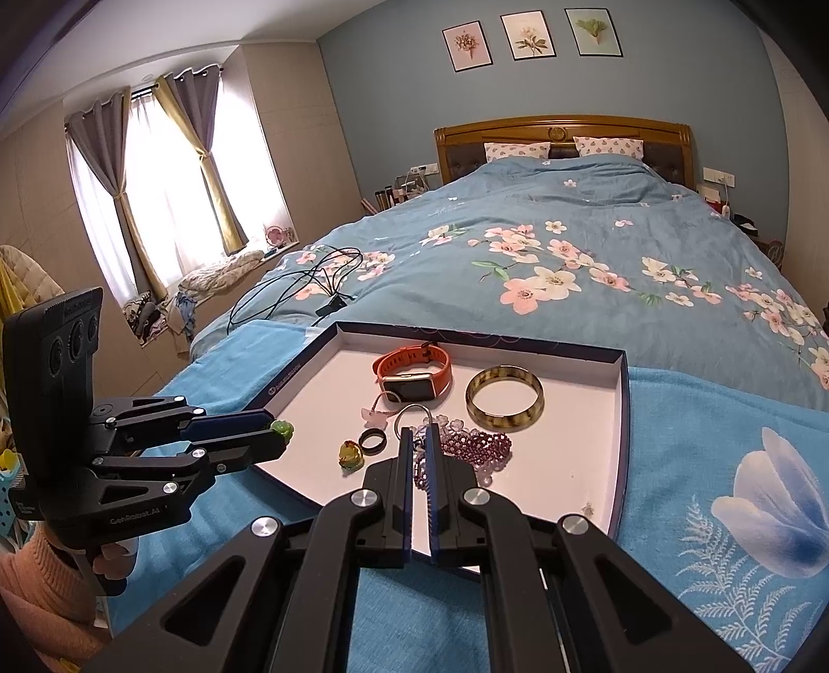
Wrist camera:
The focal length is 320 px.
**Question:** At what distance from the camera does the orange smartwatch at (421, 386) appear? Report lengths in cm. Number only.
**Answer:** 25.8

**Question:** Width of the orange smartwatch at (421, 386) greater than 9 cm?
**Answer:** Nope

